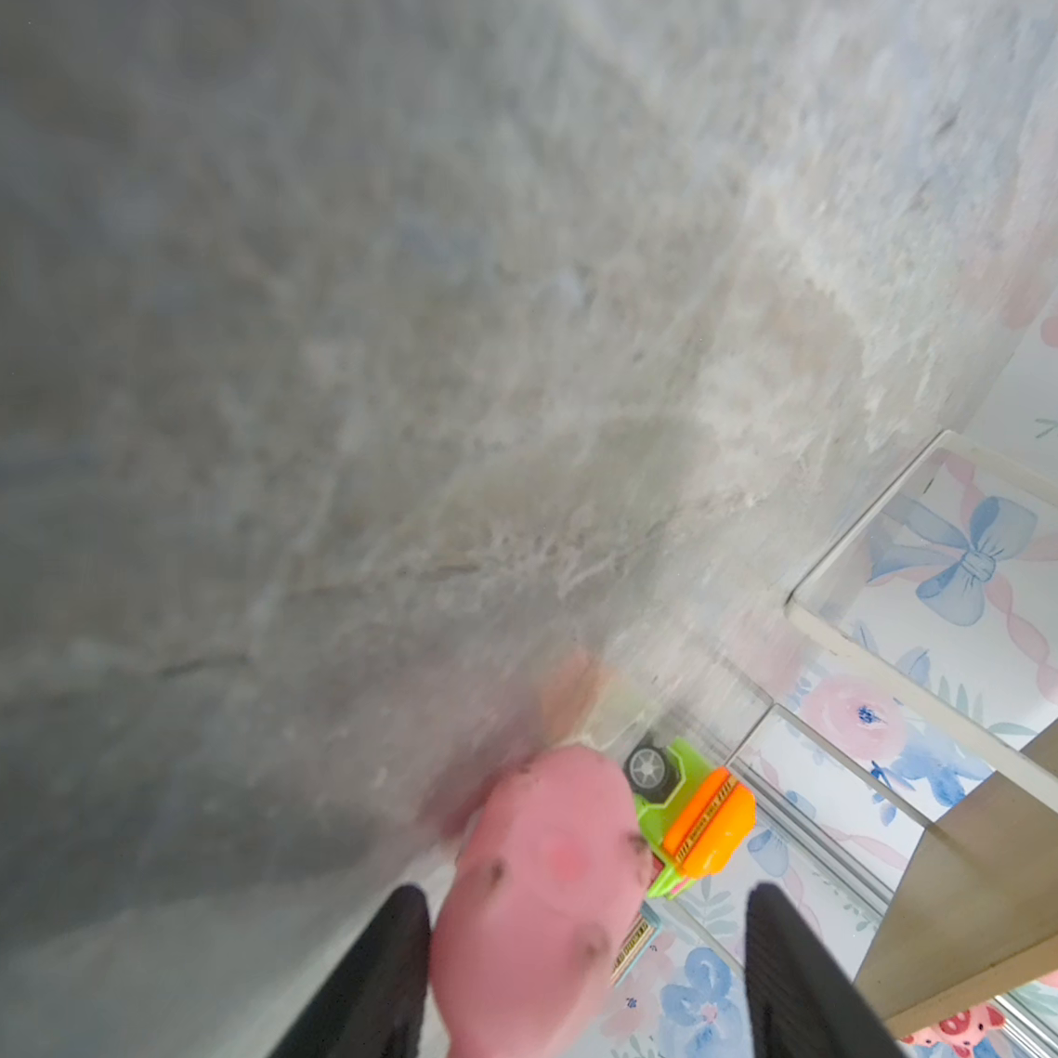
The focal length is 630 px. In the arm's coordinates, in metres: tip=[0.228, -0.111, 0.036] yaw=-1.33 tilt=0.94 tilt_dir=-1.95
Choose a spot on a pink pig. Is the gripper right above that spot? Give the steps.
Pink pig: pixel (556, 857)
Where the gripper would land: (575, 910)
Error right in the picture ≈ 0.003 m
Error up in the picture ≈ 0.001 m
Picture right, in the arm's axes = (cos(yaw), sin(yaw)) = (cos(-1.33), sin(-1.33)) = (0.238, -0.971)
Picture up, in the arm's axes = (-sin(yaw), cos(yaw)) = (0.971, 0.238)
Move = error right × picture right + error up × picture up = 0.003 × (0.238, -0.971) + 0.001 × (0.971, 0.238) = (0.002, -0.003) m
New position = tip + move = (0.228, -0.111) + (0.002, -0.003) = (0.230, -0.114) m
Distance to move = √(0.002² + (-0.003)²) = 0.004 m
Lined up (within 0.02 m)? 0.004 < 0.02, so yes
